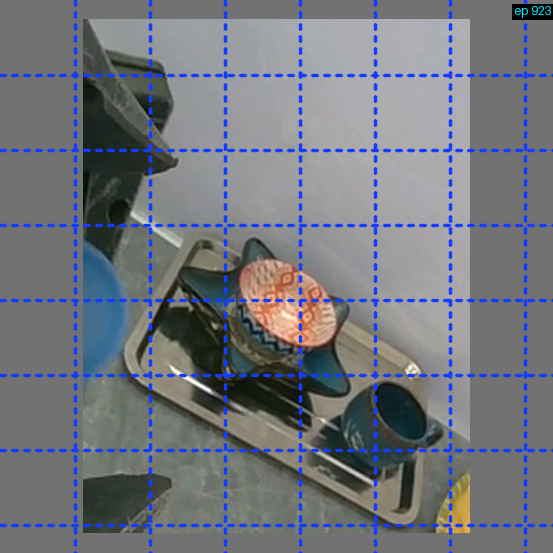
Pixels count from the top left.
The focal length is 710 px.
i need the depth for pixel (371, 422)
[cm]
71.2

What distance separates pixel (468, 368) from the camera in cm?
88.6

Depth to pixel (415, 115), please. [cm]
73.6

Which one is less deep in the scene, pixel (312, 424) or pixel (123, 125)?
pixel (123, 125)

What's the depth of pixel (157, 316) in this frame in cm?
72.6

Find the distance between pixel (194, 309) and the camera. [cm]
75.9

